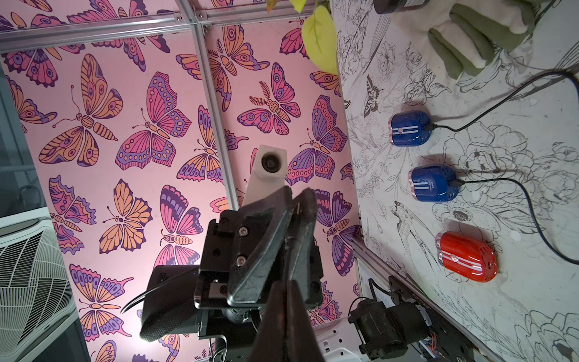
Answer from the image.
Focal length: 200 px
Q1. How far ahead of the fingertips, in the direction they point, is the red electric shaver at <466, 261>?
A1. Roughly 140 millimeters.

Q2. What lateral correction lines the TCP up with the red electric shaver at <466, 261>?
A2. 248 millimeters right or so.

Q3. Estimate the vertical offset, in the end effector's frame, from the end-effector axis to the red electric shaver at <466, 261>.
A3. Move the gripper 132 millimeters down.

